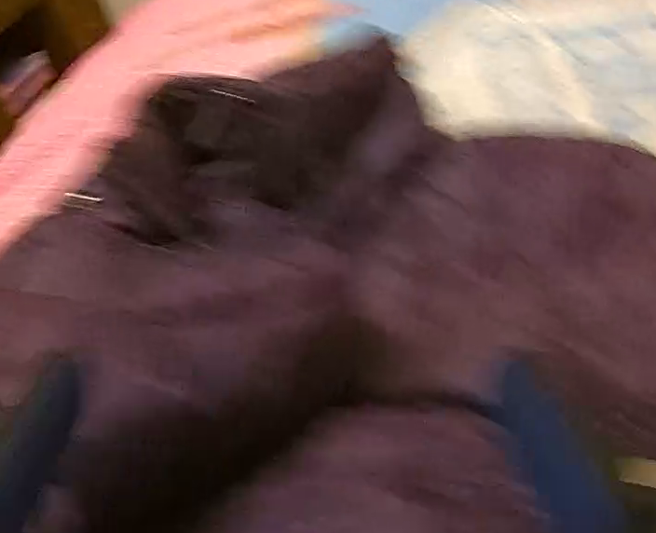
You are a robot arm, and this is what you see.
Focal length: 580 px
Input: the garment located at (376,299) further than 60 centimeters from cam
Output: No
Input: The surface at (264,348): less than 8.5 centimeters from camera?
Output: No
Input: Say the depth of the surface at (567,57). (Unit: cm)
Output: Roughly 38.8 centimeters
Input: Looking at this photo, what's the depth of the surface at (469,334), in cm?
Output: Roughly 23.4 centimeters
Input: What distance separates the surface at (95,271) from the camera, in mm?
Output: Roughly 297 millimeters
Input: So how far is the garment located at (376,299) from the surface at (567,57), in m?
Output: Roughly 0.264 meters
